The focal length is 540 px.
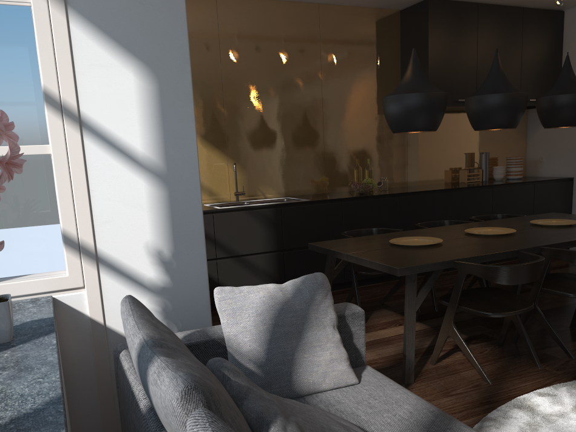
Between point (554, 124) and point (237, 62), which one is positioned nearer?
point (554, 124)

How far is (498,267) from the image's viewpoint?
2.84 meters

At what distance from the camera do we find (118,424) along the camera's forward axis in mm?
2239

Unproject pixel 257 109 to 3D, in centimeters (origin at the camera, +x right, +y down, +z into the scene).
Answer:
(-30, -104, 540)

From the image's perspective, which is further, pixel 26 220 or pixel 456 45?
pixel 26 220

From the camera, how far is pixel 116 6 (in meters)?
2.12

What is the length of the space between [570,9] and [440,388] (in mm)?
5289

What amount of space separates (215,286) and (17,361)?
10.6 feet

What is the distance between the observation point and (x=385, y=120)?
19.8 feet

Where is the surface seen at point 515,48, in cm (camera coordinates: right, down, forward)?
(252, -185, 609)

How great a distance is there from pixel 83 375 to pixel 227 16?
3.96 m

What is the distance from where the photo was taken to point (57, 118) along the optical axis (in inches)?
81.1

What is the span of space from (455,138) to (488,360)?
3.76 metres

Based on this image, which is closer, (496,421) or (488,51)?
(496,421)

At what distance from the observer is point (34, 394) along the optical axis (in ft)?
3.85

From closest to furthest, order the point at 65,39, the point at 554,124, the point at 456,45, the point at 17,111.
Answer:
the point at 65,39 < the point at 554,124 < the point at 456,45 < the point at 17,111

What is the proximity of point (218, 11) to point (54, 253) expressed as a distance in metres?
24.1

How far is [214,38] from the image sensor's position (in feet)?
17.0

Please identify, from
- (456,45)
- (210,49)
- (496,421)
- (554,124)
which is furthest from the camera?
(456,45)

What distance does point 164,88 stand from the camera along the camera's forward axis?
2.22 metres

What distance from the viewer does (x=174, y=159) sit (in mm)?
2256

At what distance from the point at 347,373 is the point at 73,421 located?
115 centimetres

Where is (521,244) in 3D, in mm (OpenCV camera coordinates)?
(1486, 180, 3389)
